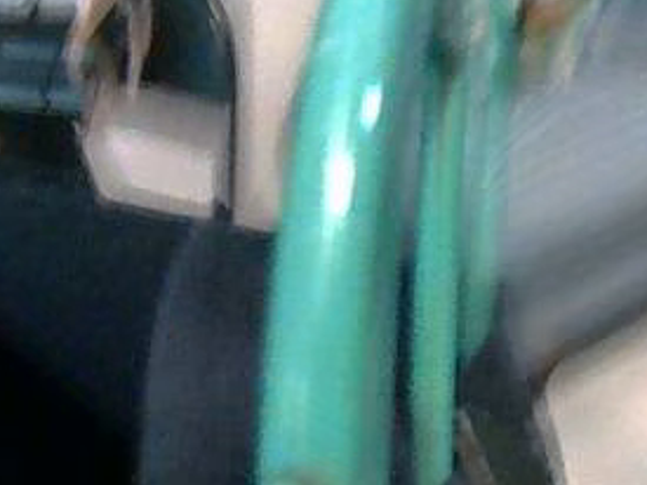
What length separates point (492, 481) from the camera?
0.273 feet

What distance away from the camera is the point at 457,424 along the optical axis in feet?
0.30

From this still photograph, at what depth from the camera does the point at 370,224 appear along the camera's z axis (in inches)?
2.42

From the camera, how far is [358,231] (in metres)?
0.06

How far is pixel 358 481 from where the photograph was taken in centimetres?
5.9

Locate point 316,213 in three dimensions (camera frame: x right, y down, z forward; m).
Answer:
(0.000, -0.002, 0.062)

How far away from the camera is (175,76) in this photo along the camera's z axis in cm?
85.2

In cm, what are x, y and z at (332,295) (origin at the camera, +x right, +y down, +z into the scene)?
(0.1, 0.3, 6.0)

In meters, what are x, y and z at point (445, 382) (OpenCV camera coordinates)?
(0.012, 0.013, 0.090)

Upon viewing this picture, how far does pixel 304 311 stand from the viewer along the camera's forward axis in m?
0.06

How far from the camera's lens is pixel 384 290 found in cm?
6.2

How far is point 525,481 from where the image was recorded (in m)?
0.08
